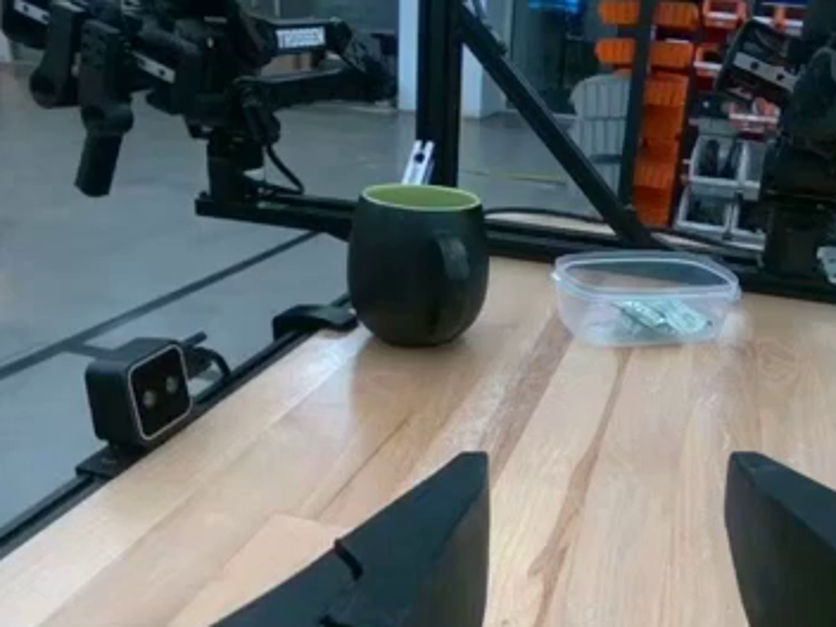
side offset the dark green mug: Left by 8 cm
